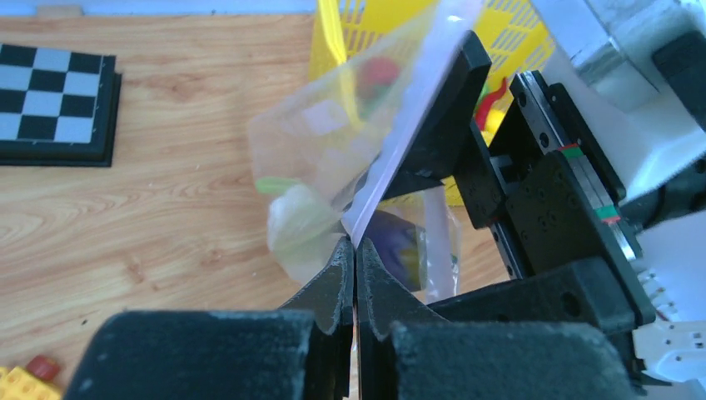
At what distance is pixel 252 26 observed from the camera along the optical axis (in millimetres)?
648

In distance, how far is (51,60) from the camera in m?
0.465

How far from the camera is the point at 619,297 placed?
4.12 inches

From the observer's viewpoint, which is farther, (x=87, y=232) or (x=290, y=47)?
(x=290, y=47)

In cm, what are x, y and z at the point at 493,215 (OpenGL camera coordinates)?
(6.8, -0.6, -18.2)

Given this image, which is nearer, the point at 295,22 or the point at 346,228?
the point at 346,228

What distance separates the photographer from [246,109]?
0.572 metres

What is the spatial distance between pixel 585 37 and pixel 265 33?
66.5cm

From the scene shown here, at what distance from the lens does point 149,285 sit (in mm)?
430

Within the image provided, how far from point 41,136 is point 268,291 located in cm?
32.9

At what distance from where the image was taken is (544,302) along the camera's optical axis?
4.70 inches

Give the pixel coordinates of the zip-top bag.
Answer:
(316, 142)

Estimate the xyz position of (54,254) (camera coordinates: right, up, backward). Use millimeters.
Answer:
(-353, -59, -411)

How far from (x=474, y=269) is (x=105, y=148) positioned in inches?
22.21

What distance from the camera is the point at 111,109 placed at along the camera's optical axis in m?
0.487

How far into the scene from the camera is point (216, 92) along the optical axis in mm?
568

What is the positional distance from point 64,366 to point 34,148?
0.250 metres

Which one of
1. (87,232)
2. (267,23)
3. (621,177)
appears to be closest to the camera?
(621,177)
